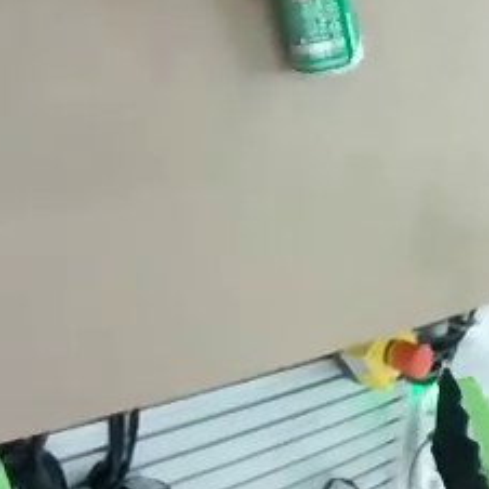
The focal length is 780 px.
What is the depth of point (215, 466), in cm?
79.4
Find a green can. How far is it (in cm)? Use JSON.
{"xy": [323, 37], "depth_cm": 52.0}
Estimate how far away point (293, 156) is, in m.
0.573
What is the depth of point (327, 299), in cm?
63.3
